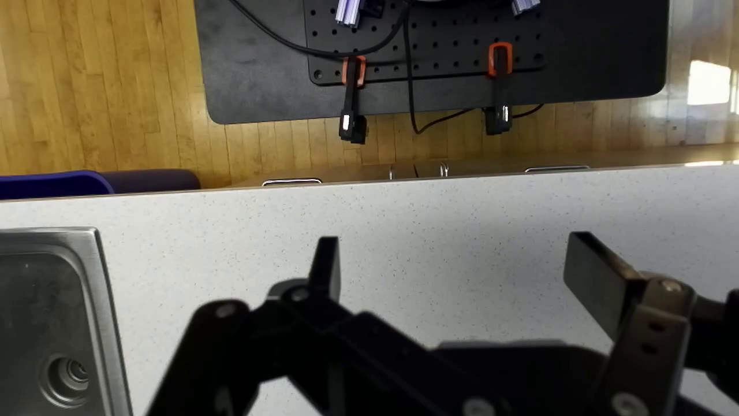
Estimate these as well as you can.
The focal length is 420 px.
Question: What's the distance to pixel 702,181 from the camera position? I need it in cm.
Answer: around 54.6cm

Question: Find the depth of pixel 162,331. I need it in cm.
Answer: around 63.0cm

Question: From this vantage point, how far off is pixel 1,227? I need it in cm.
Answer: around 62.1cm

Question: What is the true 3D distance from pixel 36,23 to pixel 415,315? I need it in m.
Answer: around 1.596m

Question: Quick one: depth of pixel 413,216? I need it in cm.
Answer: around 57.8cm

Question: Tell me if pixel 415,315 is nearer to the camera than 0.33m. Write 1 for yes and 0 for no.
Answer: 0

